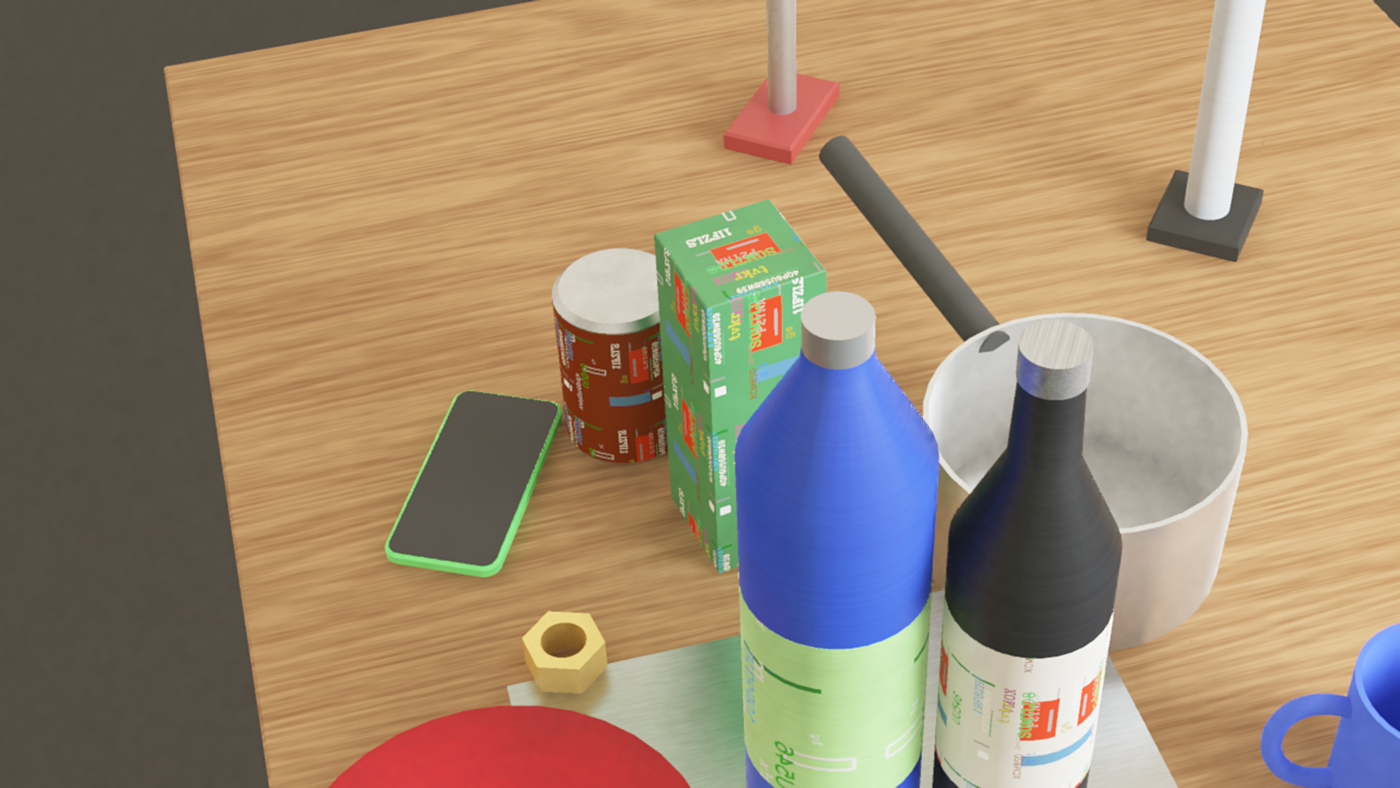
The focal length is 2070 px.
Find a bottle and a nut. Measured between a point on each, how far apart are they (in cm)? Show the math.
Bottle: pixel (835, 564), depth ≈ 87.3 cm
Nut: pixel (562, 636), depth ≈ 111.3 cm
Gap across the image ≈ 14.4 cm
Depth gap = 111.3 - 87.3 = 24.0 cm
Total distance = √(gap across the image² + depth gap²) = √(14.4² + 24.0²) = 28.0 cm
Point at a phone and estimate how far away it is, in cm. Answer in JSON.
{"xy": [475, 484], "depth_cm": 120.2}
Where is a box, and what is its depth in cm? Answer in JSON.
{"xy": [725, 349], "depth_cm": 104.5}
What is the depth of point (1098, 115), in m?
1.459
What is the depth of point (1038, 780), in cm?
97.0
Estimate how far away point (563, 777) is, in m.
1.044
